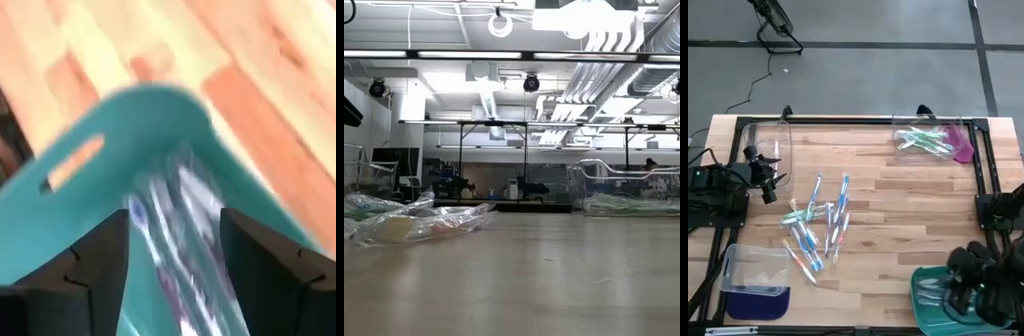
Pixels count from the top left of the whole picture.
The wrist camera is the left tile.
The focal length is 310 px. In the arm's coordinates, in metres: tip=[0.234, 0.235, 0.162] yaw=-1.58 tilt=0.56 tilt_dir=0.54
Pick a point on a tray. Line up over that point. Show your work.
Tray: pixel (22, 209)
Where the gripper would land: (223, 207)
Gap right in the picture ≈ -0.128 m
Gap up in the picture ≈ 0.000 m
Picture right, in the arm's axes = (cos(yaw), sin(yaw)) = (cos(-1.58), sin(-1.58)) = (-0.009, -1.000)
Picture up, in the arm's axes = (-sin(yaw), cos(yaw)) = (1.000, -0.009)
Move = gap right × picture right + gap up × picture up = -0.128 × (-0.009, -1.000) + 0.000 × (1.000, -0.009) = (0.001, 0.128) m
Target = tip + move = (0.234, 0.235) + (0.001, 0.128) = (0.235, 0.363) m
Distance to move = √(0.001² + 0.128²) = 0.128 m
Already lined up (within 0.02 m)? 0.128 ≥ 0.02, so no
